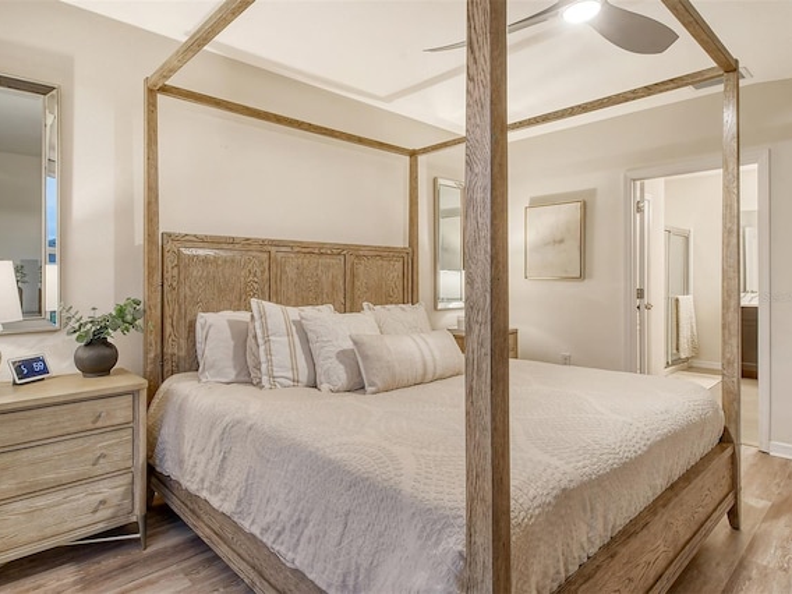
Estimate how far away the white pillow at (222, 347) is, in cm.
250.0
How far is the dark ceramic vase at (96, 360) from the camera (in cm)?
229.1
